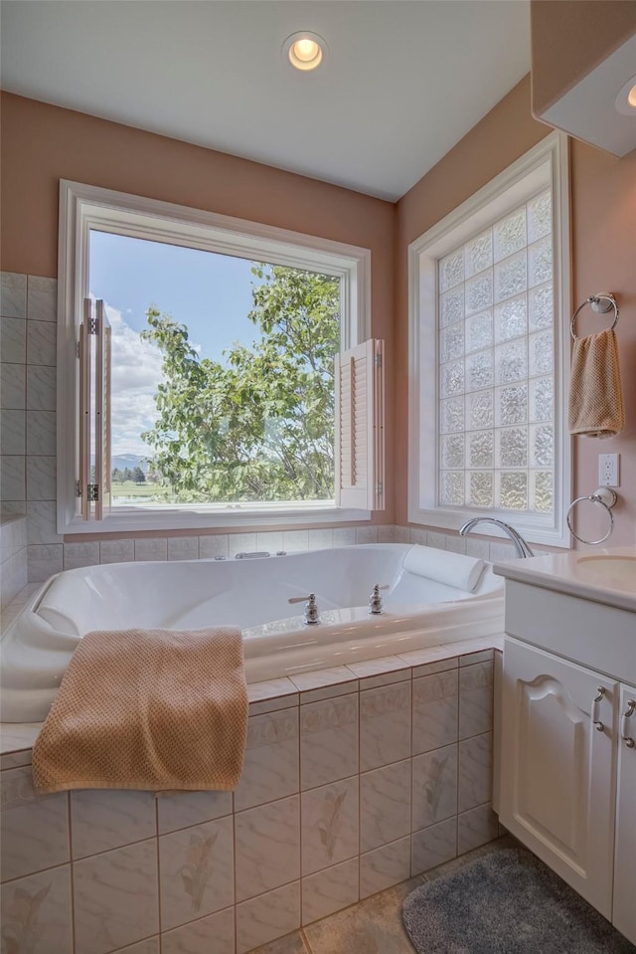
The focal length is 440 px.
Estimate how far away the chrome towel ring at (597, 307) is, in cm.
152.3
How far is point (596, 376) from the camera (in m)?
1.435
